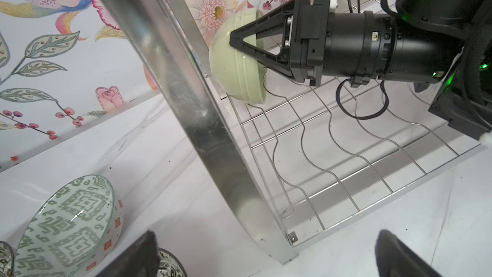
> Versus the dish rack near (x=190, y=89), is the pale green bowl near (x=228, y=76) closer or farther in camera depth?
farther
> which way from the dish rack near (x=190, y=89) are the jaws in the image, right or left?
right
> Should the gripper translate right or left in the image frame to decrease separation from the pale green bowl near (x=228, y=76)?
left
